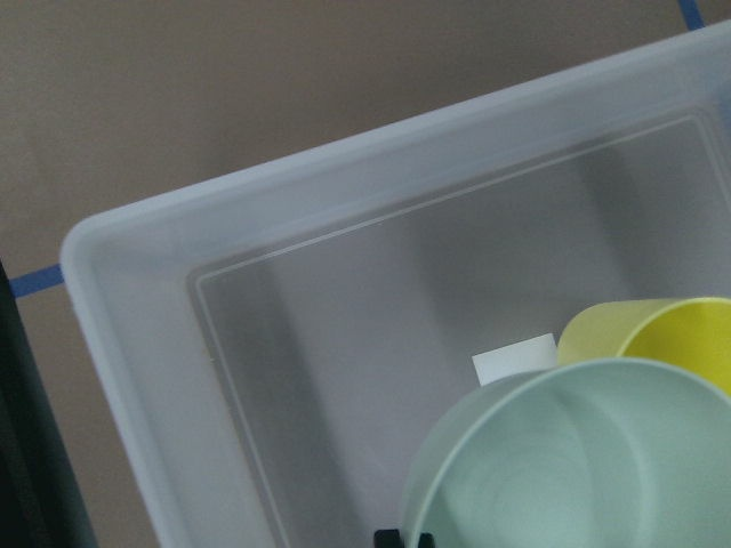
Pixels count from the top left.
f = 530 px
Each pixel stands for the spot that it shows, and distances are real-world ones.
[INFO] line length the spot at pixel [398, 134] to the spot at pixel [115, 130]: 17 cm
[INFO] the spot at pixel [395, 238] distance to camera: 28 cm
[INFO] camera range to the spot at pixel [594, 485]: 22 cm
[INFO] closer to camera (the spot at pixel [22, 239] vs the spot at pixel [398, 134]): the spot at pixel [398, 134]
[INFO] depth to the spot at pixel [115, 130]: 28 cm
